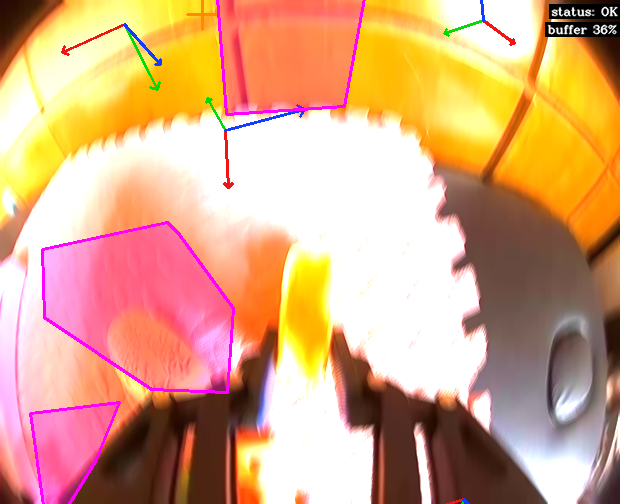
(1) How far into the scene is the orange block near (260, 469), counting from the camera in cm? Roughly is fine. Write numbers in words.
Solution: eight centimetres
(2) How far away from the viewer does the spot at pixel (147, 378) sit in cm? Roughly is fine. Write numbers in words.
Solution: nine centimetres
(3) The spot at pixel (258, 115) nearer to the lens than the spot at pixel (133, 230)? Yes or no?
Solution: no
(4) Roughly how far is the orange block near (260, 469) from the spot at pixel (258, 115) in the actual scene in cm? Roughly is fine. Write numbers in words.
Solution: thirty-four centimetres
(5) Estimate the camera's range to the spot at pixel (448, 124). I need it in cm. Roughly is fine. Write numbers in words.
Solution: twenty-three centimetres
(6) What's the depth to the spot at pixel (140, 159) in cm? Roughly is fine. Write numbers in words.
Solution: twenty-one centimetres
